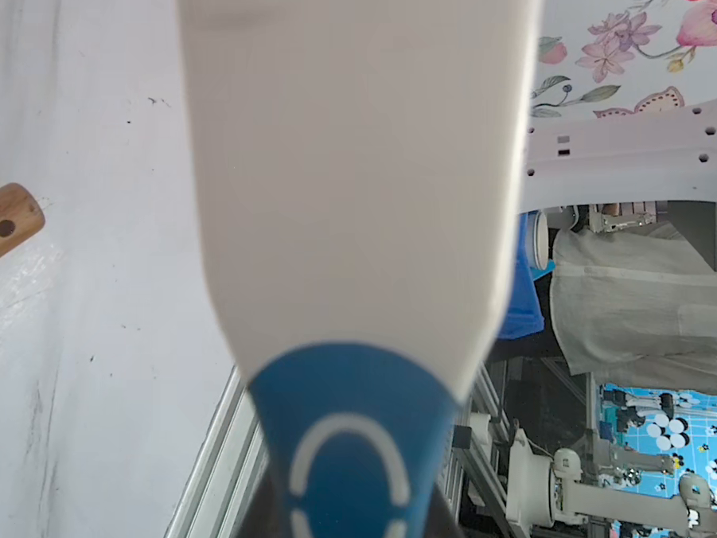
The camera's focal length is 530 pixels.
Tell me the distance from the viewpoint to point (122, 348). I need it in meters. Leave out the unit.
0.303
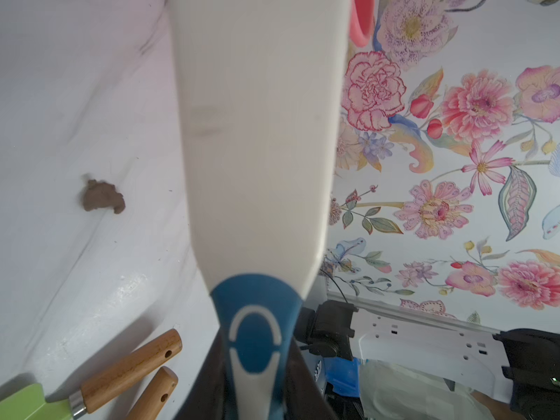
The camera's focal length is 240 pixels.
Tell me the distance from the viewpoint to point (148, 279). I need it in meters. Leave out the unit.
0.227
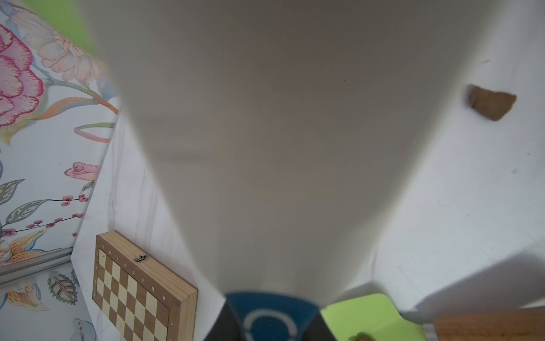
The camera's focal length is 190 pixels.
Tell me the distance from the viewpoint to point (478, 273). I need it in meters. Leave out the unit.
0.131
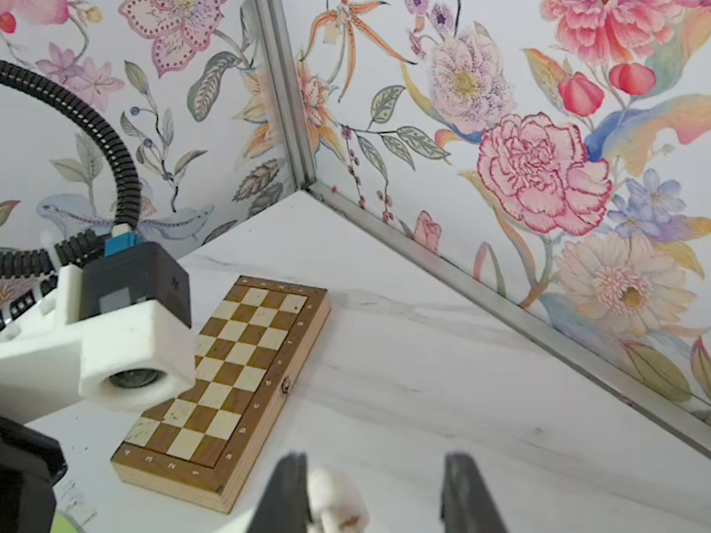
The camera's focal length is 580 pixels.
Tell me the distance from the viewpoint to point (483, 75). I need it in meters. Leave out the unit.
0.581
